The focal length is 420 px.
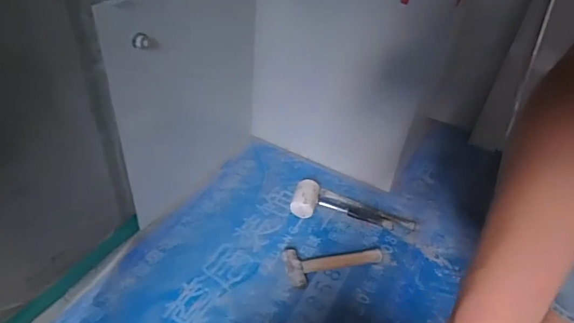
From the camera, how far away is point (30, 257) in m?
0.833

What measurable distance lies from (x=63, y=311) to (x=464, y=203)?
3.590 feet

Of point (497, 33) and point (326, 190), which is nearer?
point (326, 190)

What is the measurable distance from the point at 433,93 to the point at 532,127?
1.196 metres

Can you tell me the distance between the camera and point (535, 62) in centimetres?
123.7

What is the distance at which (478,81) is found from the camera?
1486 millimetres

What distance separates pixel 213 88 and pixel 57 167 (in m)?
0.640

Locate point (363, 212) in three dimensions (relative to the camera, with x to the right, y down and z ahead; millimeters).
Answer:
(216, 144, 1187)

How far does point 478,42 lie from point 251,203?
919mm

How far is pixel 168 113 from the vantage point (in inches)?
52.29

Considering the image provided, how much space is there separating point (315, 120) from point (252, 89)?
263mm

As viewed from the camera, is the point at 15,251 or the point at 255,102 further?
the point at 255,102

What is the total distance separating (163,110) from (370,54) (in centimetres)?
67.6

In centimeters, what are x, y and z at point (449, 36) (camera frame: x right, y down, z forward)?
(52.1, -40.0, 135.0)

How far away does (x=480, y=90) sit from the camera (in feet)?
4.931

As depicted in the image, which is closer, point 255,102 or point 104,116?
point 104,116

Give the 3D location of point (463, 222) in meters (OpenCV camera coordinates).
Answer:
(0.507, 0.175, 1.207)

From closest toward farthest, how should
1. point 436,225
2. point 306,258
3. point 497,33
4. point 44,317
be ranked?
point 44,317, point 306,258, point 436,225, point 497,33

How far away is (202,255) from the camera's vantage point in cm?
103.5

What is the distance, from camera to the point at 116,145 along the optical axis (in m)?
0.907

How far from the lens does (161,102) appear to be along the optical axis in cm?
128.6

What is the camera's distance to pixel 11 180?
2.332ft

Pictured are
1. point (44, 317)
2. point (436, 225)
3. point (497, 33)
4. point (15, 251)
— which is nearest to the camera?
point (15, 251)
